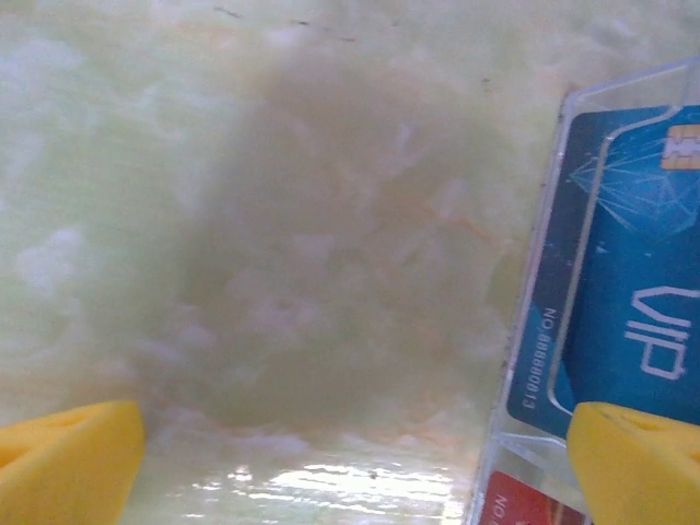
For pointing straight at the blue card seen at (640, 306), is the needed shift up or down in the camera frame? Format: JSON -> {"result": "up"}
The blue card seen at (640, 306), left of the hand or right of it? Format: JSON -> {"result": "right"}
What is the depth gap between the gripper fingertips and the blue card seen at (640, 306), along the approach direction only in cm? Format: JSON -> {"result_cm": 1.0}
